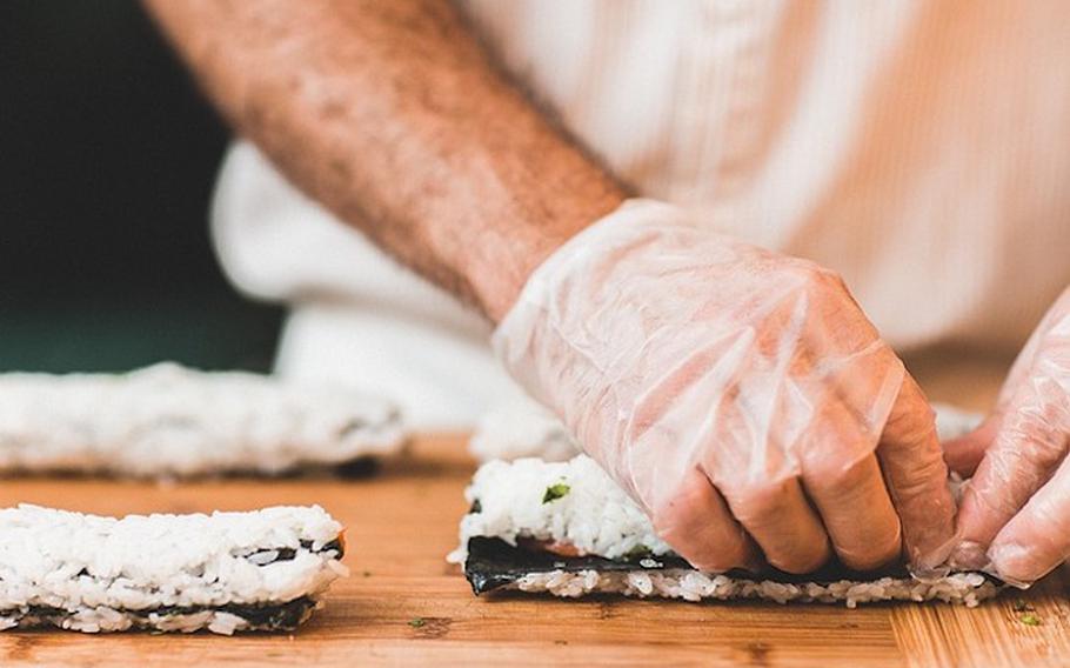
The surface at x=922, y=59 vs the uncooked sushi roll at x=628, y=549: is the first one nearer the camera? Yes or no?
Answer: No.
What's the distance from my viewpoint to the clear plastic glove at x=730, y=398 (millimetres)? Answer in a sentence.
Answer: The clear plastic glove at x=730, y=398 has a depth from the camera of 759 mm.
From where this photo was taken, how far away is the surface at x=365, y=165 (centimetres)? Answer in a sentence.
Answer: Relative to the camera, the surface at x=365, y=165 sits at a depth of 98.6 cm.
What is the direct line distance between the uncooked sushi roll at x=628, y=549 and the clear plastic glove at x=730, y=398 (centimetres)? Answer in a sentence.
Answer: From the uncooked sushi roll at x=628, y=549 to the clear plastic glove at x=730, y=398 it is 7.6 cm.
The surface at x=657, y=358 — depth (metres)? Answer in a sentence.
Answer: Looking through the camera, the surface at x=657, y=358 is about 0.780 m away.
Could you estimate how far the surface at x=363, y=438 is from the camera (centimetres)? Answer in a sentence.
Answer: The z-distance from the camera to the surface at x=363, y=438 is 95.1 cm.
